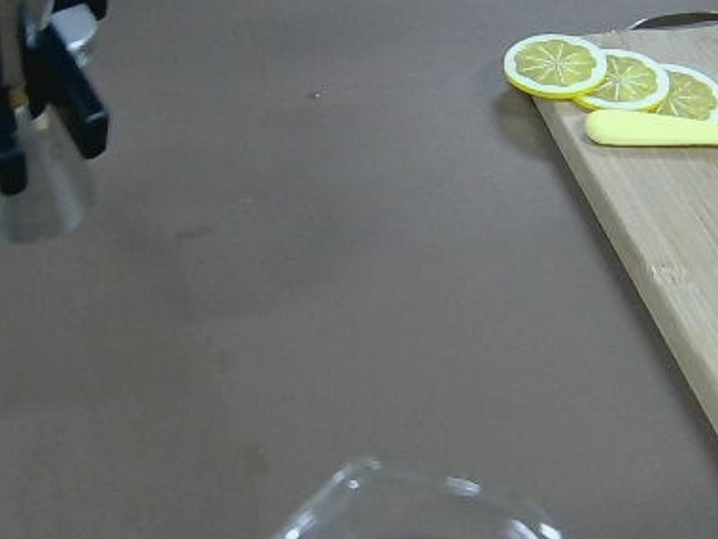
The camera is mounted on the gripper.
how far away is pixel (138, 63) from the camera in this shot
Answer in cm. 52.6
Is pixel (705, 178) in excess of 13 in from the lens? Yep
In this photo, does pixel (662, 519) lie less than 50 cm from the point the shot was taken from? Yep
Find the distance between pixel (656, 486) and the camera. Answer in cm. 36.9
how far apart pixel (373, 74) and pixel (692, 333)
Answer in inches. 9.5
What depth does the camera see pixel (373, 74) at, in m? 0.530
